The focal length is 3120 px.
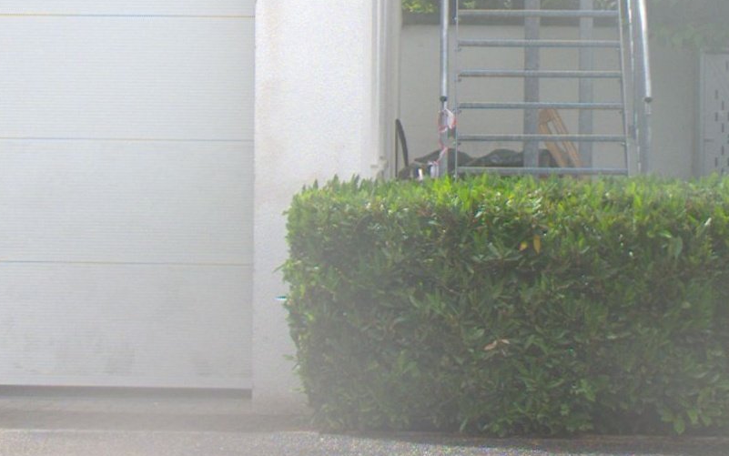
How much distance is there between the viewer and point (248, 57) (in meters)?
15.4

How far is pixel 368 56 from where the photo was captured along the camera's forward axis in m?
14.6

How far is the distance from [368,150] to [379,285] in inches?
78.3

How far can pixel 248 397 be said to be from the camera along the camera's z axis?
1545 centimetres

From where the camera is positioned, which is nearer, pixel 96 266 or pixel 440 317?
pixel 440 317

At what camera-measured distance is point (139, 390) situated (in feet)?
50.8

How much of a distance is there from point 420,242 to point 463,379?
0.57 meters

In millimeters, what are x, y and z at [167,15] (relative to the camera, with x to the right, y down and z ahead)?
(-979, -1042, 15398)

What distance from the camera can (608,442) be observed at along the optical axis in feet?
42.1

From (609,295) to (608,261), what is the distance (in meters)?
0.16

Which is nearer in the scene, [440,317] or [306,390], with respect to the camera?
[440,317]

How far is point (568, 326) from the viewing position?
12.7m

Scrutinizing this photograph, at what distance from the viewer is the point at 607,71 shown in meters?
23.2

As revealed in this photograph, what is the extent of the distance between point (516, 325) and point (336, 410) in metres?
0.86

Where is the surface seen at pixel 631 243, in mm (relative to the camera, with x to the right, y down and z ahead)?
(1073, 61, 12616)

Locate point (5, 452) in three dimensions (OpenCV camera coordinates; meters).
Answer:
(-1.37, 0.85, 11.92)

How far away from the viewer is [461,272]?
12722 mm

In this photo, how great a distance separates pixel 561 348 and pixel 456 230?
2.07 feet

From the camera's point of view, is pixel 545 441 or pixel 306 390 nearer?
pixel 545 441

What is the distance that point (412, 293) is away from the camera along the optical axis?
12.8 m

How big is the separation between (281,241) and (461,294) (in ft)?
6.89
